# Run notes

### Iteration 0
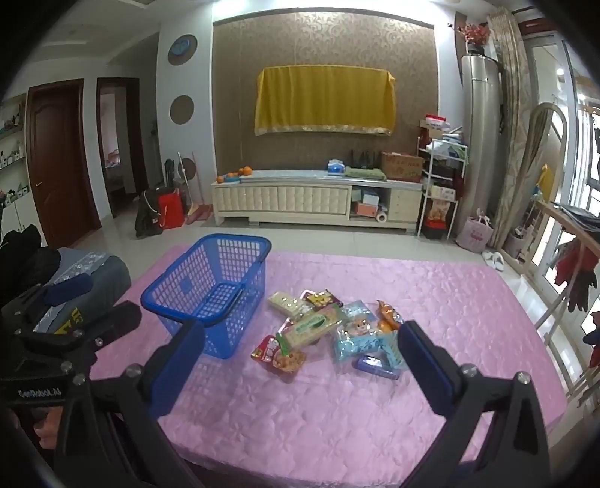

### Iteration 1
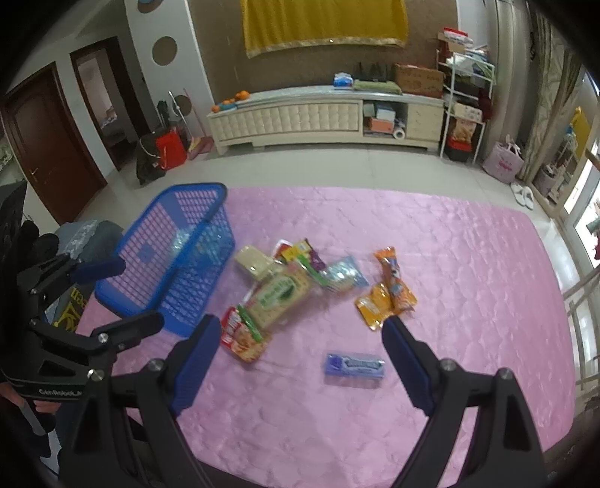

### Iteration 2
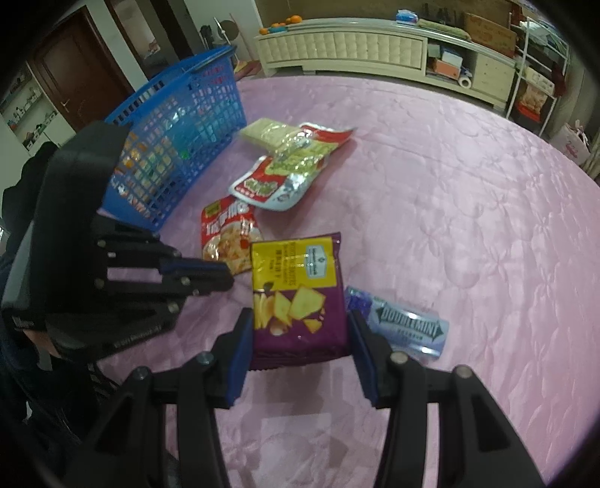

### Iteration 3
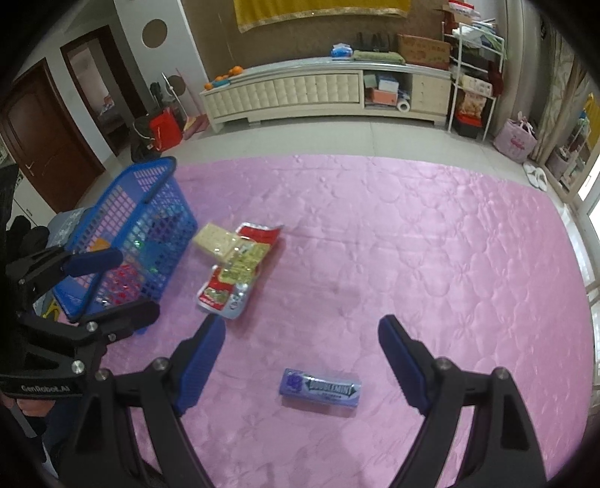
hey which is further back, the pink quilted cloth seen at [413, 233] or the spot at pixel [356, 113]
spot at pixel [356, 113]

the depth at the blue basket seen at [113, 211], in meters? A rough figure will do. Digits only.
0.3

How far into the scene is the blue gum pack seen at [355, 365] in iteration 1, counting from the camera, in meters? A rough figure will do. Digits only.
0.3

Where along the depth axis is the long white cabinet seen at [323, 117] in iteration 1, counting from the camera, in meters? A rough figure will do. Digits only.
1.4

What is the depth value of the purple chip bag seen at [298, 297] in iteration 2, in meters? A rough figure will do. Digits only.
0.1

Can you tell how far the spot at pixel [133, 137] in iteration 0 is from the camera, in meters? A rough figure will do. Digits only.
2.5

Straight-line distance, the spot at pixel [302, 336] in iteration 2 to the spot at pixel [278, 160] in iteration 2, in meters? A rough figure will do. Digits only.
0.2

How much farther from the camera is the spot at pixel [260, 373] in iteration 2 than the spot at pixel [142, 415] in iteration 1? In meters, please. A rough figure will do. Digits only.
0.1

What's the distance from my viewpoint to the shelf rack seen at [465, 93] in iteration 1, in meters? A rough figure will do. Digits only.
0.9

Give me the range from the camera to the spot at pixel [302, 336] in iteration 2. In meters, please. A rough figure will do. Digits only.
0.1

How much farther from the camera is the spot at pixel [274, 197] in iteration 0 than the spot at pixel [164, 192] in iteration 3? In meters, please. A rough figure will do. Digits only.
1.5

